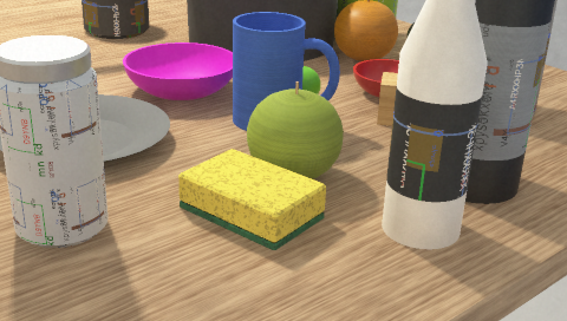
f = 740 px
The direct distance between the bottle near 438,97 and the point at 424,179 works out to 63 mm.
Of the jar near 113,0 and the point at 424,179, the one nearer the lens is the point at 424,179.
Out of the bottle near 438,97 and the mug near 272,59, the one further from the camera is the mug.
The camera is separated from the point at 188,6 by 947 mm.
Checking the point at 111,151 against the point at 66,92, the farther from the camera turns out to be the point at 111,151.
Seen from the camera, the point at 52,238 lies at a depth of 522 mm.
The range from the camera to the point at 475,87 is 497 mm.
